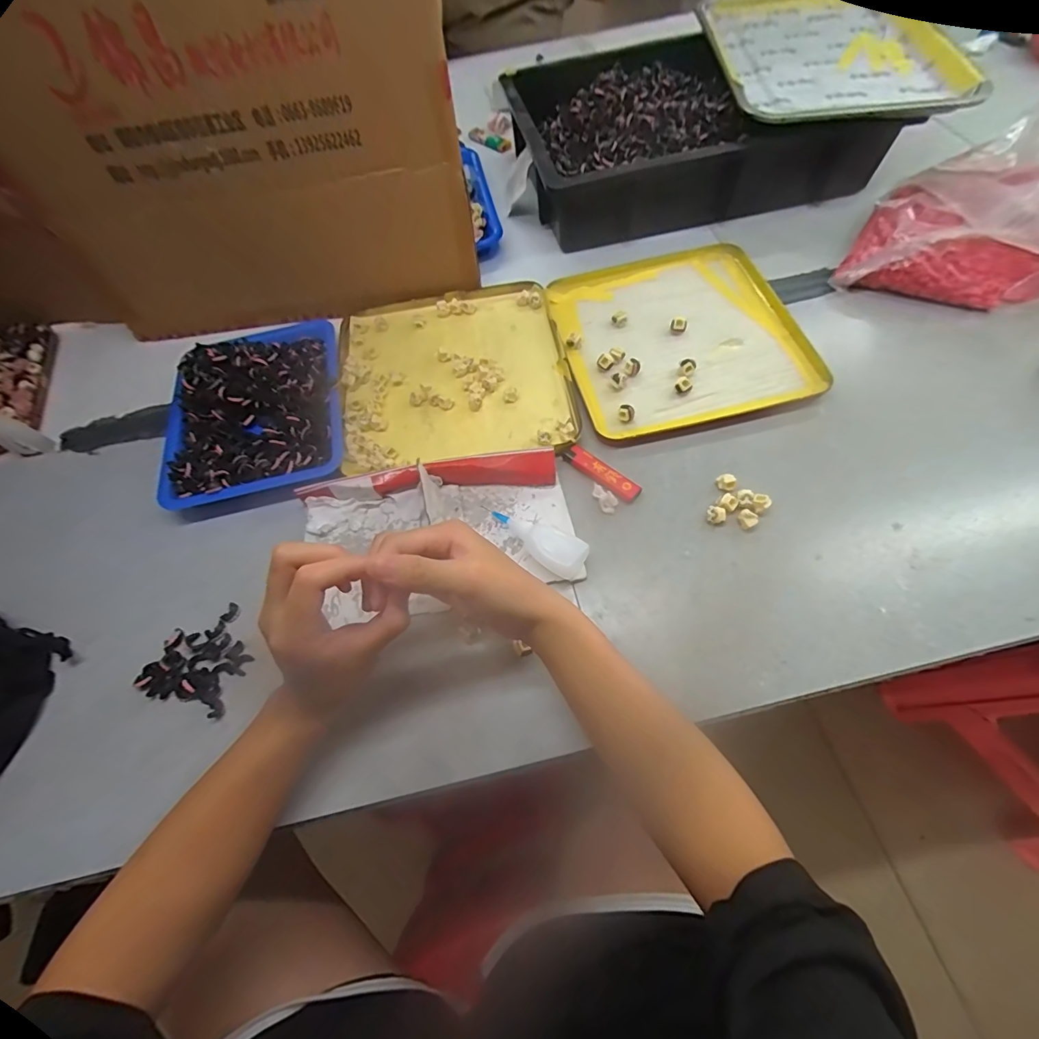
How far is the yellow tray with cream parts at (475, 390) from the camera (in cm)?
50.1
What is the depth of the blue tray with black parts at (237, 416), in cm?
48.2
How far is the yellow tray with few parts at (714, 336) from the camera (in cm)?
50.6
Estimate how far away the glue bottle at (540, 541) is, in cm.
39.1
